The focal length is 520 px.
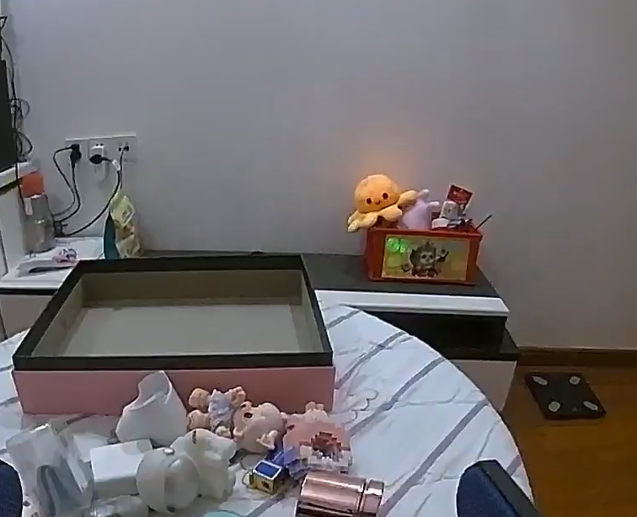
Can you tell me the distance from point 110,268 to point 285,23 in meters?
1.136

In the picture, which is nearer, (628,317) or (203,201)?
(203,201)

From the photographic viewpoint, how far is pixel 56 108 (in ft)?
4.959

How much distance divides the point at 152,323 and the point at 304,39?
1.187m

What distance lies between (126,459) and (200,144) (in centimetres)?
135.9

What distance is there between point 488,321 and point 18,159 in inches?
61.34

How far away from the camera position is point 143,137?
5.139ft

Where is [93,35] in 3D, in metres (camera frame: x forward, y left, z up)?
(1.440, 0.683, 0.733)

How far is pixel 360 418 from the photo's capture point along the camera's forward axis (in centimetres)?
43.4

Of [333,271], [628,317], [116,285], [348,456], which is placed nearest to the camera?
[348,456]

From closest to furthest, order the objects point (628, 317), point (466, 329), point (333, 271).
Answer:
point (466, 329) → point (333, 271) → point (628, 317)

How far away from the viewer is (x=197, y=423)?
0.381 meters

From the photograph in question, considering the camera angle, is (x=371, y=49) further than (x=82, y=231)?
No

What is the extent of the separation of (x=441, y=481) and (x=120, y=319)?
0.402m

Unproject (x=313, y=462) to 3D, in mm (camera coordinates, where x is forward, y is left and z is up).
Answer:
(343, 1, -141)

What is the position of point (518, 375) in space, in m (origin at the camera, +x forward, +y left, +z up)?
(1.778, -0.745, -0.407)

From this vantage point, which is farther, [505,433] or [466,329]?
[466,329]

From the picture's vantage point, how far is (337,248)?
5.610ft

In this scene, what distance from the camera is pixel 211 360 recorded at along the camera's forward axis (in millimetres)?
411

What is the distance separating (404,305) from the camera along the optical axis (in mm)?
1362

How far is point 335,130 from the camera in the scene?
5.190 feet

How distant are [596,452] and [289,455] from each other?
1.450m

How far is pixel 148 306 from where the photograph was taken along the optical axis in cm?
60.9
